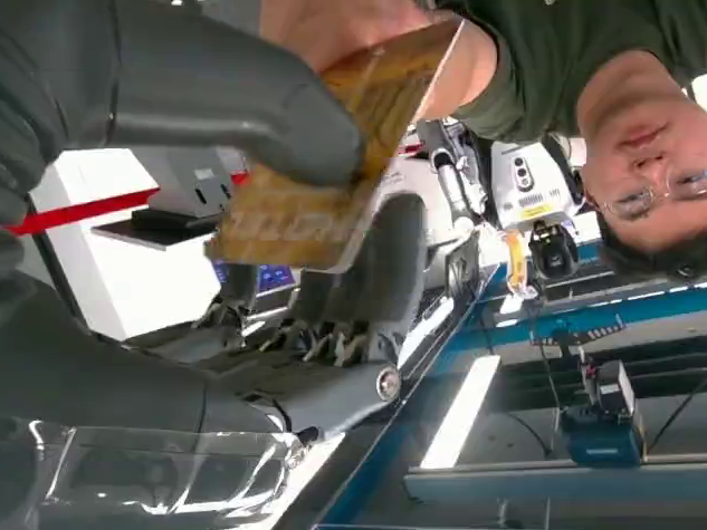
Query: Given the point at 452,306 and the point at 353,447, return the one farther from the camera. Tell me briefly.
Result: The farther one is the point at 452,306.
Query: Given the point at 497,310 and the point at 421,469, return the one farther from the camera. Tell me briefly.
Result: The farther one is the point at 497,310.
Query: Given the point at 58,185 and the point at 567,320, return the one farther from the camera. Tell me briefly.
Result: The farther one is the point at 567,320.
Query: dist the point at 497,310 to the point at 395,474? Tell me briefly.
Result: That's roughly 227 centimetres.
Query: What's the depth to the point at 395,474? Tell me briefly.
Result: 292 centimetres or so.
Query: Say how far the point at 567,320 is from the point at 421,469. Tell me briefly.
Result: Somewhere around 221 centimetres.
